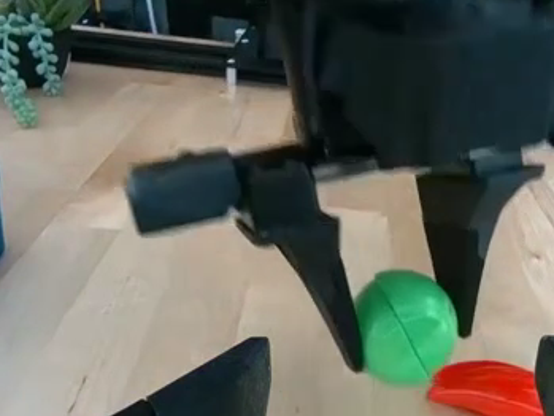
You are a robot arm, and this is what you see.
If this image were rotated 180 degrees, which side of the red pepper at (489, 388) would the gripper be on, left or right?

Right.

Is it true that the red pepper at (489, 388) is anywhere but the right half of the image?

No.

